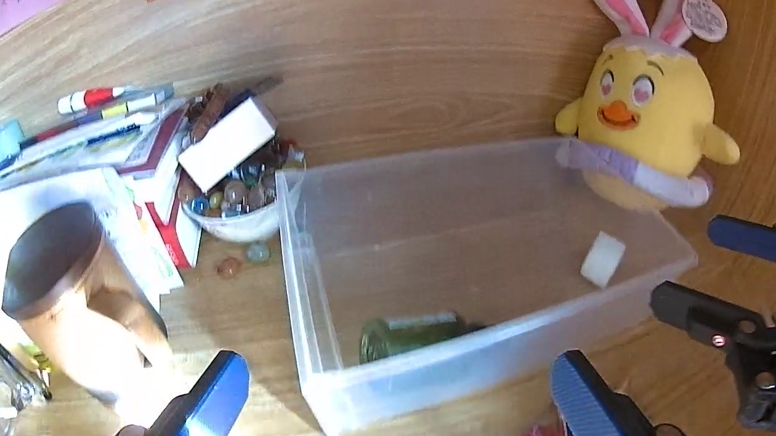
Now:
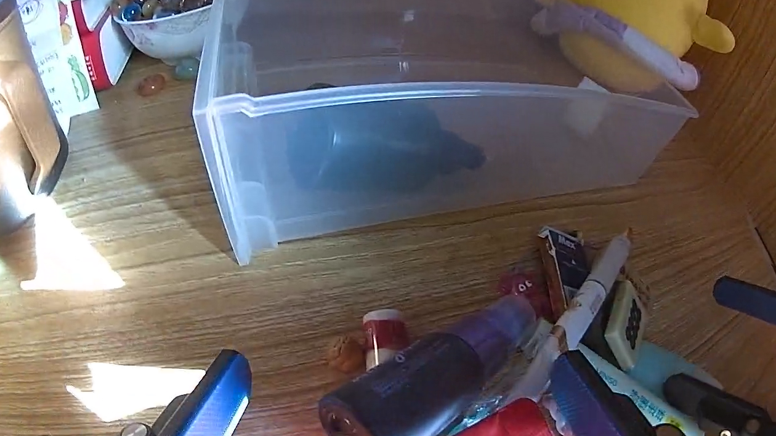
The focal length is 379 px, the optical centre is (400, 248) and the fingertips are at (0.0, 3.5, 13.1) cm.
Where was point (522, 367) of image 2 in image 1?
out of view
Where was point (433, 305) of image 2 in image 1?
out of view
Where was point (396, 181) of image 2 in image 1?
[444, 380]
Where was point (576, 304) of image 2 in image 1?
out of view
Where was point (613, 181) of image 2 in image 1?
[625, 324]
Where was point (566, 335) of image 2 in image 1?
out of view
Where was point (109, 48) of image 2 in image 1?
[185, 235]
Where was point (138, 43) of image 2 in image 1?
[211, 231]
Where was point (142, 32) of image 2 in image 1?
[214, 227]
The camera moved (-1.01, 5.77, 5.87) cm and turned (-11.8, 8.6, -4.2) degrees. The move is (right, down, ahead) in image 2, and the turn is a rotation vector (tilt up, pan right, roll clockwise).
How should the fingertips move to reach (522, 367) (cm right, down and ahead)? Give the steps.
In image 1: out of view, so can't triangulate
Depth ≈ 11.3 cm
Right of the camera ≈ 3.9 cm
Down from the camera ≈ 3.8 cm
Offset = (right, down, depth) - fingertips = (3.9, 3.8, 11.3) - (0.0, 3.5, 13.1) = (3.9, 0.3, -1.8) cm
Would closing now pinch that exact spot? maybe
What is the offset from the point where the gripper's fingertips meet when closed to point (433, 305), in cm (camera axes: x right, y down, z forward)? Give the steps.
In image 1: out of view, so can't triangulate
Depth ≈ 15.1 cm
Right of the camera = (x - centre x) · depth / focal length = (433 - 400) · 15.1 / 379 = 1.3 cm
Down from the camera = (y - centre y) · depth / focal length = (305 - 248) · 15.1 / 379 = 2.3 cm
Offset = (right, down, depth) - fingertips = (1.3, 2.3, 15.1) - (0.0, 3.5, 13.1) = (1.3, -1.2, 2.0) cm
Would closing now pinch that exact spot? no
